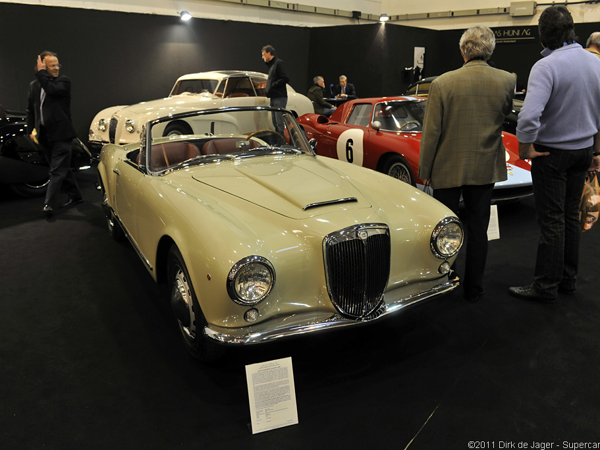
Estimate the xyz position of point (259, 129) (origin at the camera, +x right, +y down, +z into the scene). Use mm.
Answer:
(-316, -748, 3693)

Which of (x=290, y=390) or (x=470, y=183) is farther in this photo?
(x=470, y=183)

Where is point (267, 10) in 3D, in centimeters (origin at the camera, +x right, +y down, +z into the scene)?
(-90, -593, 1306)

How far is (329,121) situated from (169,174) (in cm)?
351

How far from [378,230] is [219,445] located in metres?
1.21

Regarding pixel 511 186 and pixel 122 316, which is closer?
pixel 122 316

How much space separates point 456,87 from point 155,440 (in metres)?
2.52

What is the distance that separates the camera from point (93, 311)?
309cm

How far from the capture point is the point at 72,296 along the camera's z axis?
3.29 m

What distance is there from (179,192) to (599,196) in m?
2.79

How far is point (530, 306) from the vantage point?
10.3 feet

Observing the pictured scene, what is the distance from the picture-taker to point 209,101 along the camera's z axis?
25.7 ft

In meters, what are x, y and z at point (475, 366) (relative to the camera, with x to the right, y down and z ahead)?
(0.93, 0.75, 2.52)

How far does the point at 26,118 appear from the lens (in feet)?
18.4

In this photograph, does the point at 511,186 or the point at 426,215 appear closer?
the point at 426,215

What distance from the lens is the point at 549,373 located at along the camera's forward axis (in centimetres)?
246

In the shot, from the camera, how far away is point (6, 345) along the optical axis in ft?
8.87

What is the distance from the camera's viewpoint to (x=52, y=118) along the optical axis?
4.96 meters

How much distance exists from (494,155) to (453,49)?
12913 millimetres

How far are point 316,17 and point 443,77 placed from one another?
41.7 ft

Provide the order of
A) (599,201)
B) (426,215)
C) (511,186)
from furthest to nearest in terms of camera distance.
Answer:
(511,186) > (599,201) > (426,215)

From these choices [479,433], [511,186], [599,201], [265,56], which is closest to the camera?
[479,433]

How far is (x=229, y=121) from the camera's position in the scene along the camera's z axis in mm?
3530
